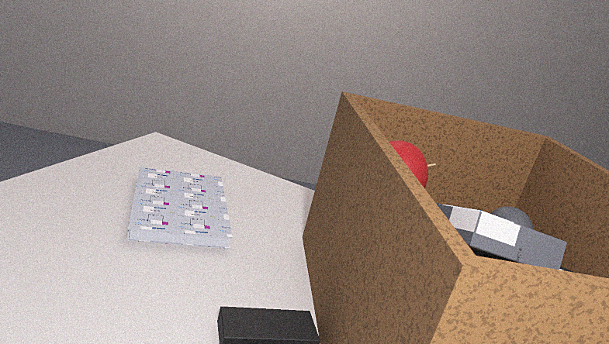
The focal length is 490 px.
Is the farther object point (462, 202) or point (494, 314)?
point (462, 202)

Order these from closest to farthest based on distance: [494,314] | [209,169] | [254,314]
[494,314], [254,314], [209,169]

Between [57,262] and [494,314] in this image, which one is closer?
[494,314]

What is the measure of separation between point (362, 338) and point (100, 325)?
0.815 feet

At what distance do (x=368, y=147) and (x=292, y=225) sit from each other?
0.296m

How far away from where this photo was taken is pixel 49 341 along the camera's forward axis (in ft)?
1.388

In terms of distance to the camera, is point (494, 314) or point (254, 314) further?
point (254, 314)

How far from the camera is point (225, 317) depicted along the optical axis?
477 mm

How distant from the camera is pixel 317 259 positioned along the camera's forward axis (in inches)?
23.07

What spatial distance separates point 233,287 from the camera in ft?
1.832

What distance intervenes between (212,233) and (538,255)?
1.271 ft

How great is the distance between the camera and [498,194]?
69.1 centimetres

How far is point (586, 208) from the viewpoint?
568 millimetres

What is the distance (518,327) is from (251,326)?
0.879 feet

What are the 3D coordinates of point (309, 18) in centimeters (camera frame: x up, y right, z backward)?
(88.9, 3.1, -281.6)

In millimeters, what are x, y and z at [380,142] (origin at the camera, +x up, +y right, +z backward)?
(27, 70, -446)

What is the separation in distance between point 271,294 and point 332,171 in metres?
0.163

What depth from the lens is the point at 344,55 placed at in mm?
2907

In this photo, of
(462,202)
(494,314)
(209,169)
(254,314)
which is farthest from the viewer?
(209,169)

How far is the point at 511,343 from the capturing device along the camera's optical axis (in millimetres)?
284

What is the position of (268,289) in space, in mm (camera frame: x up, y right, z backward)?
(-138, -43, -570)

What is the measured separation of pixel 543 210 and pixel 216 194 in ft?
1.486

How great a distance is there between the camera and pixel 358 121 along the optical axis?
1.702 feet
